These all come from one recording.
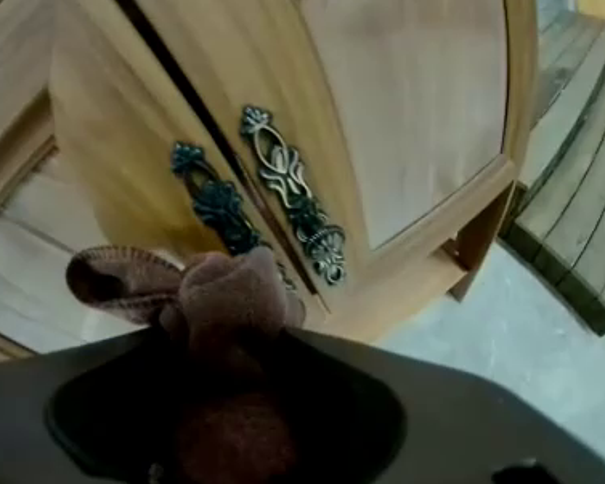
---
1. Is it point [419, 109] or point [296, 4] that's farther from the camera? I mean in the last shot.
point [419, 109]
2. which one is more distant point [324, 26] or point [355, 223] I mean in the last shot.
point [355, 223]
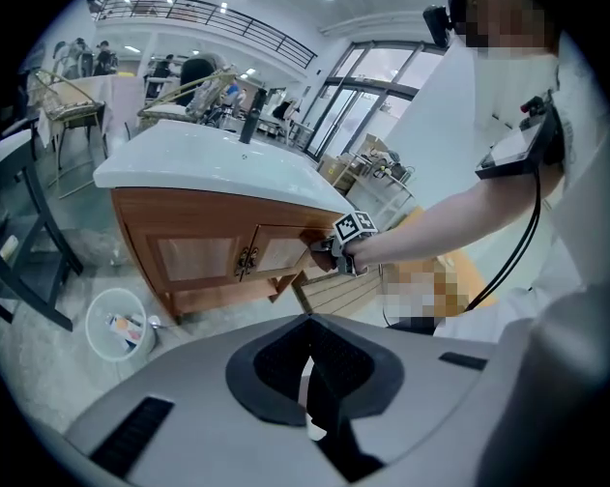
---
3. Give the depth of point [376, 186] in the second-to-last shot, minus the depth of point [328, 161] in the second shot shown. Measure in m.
-2.183
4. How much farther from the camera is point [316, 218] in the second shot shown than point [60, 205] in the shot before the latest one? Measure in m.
0.357
